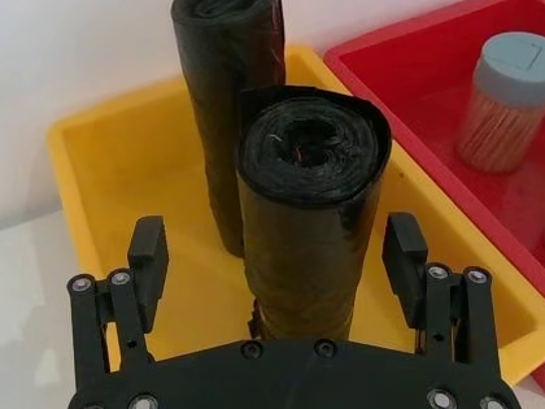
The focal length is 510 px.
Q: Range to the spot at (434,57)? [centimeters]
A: I'd estimate 39.2 centimeters.
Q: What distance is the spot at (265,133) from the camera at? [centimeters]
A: Maybe 15.8 centimeters.
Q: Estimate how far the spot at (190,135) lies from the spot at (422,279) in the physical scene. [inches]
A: 9.3 inches or so.
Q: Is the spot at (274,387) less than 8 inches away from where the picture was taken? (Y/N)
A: Y.
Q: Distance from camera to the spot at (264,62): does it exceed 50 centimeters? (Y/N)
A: N.
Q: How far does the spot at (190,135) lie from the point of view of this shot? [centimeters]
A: Depth: 35.7 centimeters.
